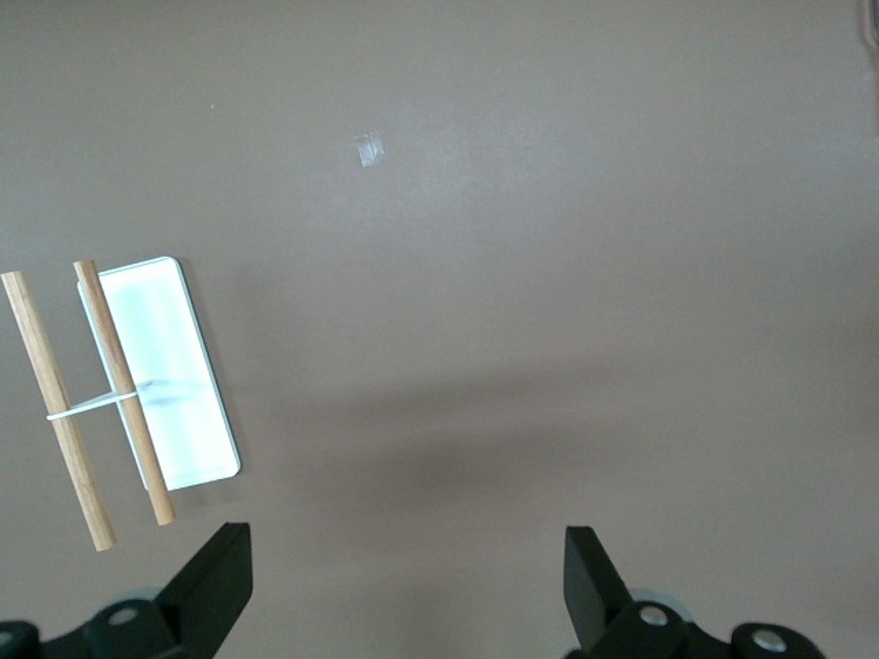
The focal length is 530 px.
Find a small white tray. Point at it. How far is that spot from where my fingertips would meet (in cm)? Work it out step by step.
Where the fingertips would meet: at (410, 536), depth: about 16.4 cm
Small white tray: at (147, 295), depth: about 55.2 cm
Ahead = object depth - fingertip depth = 55.2 - 16.4 = 38.8 cm
Right of the fingertips: about -29.9 cm
Down from the fingertips: about -10.4 cm
Straight-line distance = sqrt(ahead^2 + right^2 + down^2) = sqrt(38.8^2 + (-29.9)^2 + (-10.4)^2) = 50.1 cm
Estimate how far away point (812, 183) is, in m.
0.53
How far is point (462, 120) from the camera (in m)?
0.53
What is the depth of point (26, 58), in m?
0.53
